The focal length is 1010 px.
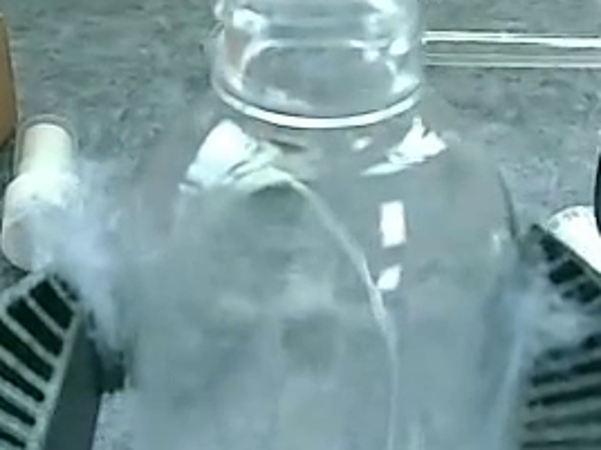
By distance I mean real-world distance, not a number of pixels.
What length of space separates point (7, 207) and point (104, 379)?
132 mm

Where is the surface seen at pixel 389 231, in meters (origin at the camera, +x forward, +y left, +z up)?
(0.115, -0.010, -0.001)

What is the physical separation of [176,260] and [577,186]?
0.188 meters

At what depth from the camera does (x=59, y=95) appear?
0.299 meters

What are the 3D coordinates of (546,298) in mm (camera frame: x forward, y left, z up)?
(117, -27, -8)

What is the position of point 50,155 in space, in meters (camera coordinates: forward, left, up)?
(0.259, 0.065, 0.018)

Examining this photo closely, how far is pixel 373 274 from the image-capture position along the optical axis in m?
0.115

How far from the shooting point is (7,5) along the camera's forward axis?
0.327 m

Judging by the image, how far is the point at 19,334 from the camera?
4.39 inches

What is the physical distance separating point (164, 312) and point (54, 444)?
2.1 centimetres

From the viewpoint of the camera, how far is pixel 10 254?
247 mm

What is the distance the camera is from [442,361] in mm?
118

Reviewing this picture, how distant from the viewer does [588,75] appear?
31.5cm

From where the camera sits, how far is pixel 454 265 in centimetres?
11.7

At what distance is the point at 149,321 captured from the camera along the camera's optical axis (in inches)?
4.80

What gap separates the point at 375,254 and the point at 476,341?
15 millimetres
